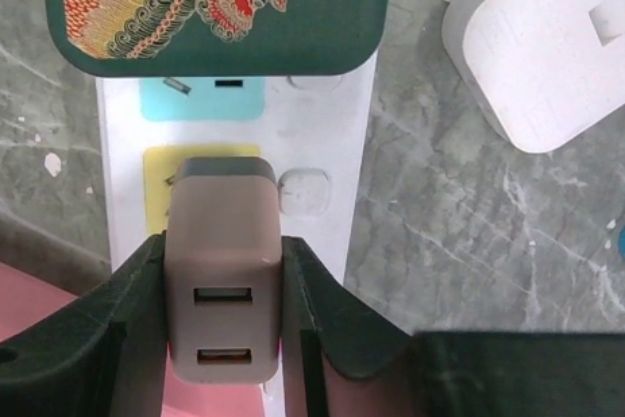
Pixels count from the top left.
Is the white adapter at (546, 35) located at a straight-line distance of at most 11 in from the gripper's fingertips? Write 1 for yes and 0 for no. 1
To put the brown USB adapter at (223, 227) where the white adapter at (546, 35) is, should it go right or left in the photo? right
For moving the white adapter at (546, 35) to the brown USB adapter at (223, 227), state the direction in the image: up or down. down
